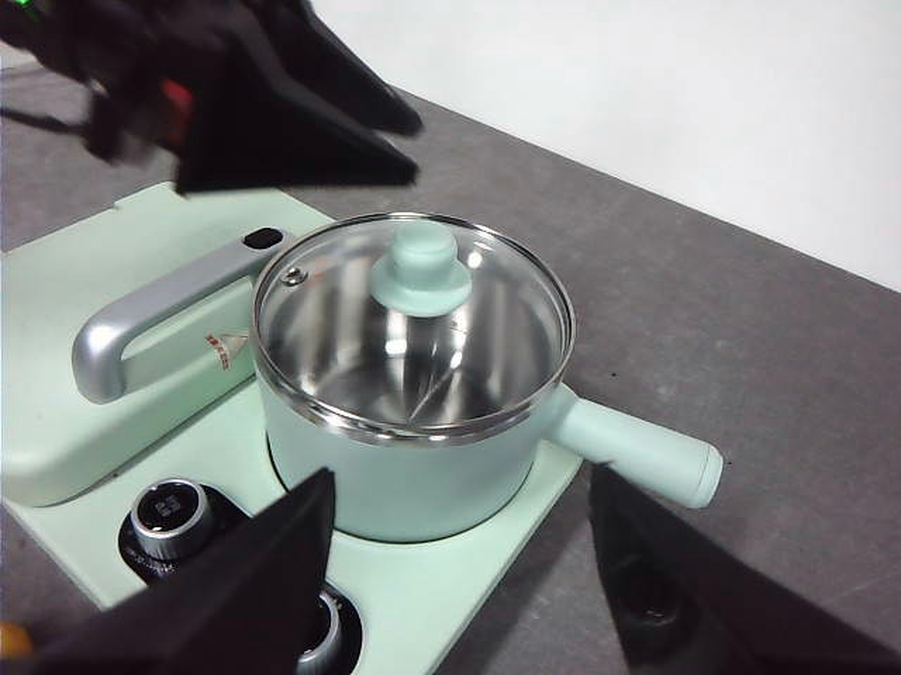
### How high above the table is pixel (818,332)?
It's 0.0cm up.

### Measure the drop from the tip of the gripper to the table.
I'd estimate 24.5cm.

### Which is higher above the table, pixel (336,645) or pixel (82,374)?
It's pixel (82,374).

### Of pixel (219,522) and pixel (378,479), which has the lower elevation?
Pixel (219,522) is lower.

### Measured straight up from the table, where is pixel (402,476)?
Its height is 11.3cm.

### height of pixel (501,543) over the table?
Its height is 5.5cm.

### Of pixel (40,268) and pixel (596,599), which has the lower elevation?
Pixel (596,599) is lower.

